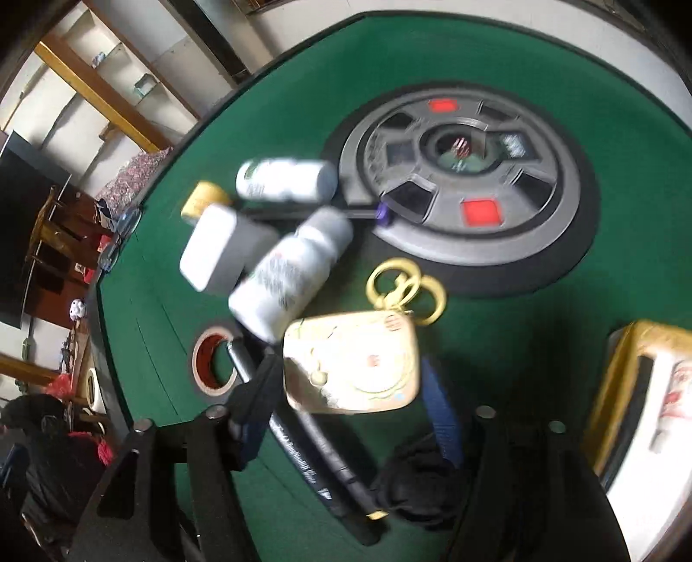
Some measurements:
Work out how far point (196, 365) is from the camera's viewpoint.
[1] 8.5 cm
[2] 17.9 cm
[3] 4.1 cm
[2]
which is nearer, point (244, 103) or point (344, 460)
[1] point (344, 460)
[2] point (244, 103)
[1]
Is it point (370, 151) or point (164, 292) that's closer to the camera?
[1] point (370, 151)
[2] point (164, 292)
[1]
How far are point (196, 365) and point (549, 347) from each other?
[1] 12.9 cm
[2] 46.4 cm
[3] 6.8 cm
[4] 24.5 cm
[4]
How far does point (244, 103) sit from point (164, 292)?
[1] 15.4 cm
[2] 3.5 cm
[3] 32.4 cm
[4] 7.3 cm
[3]
How far is point (370, 151) from point (291, 241)?
[1] 11.2 cm
[2] 17.2 cm
[1]
the depth at point (291, 241)?
[1] 51.4 cm
[2] 28.0 cm
[3] 15.3 cm
[4] 94.2 cm
[3]
What is the depth value of point (549, 347)?
[1] 11.9 cm
[2] 7.2 cm
[1]
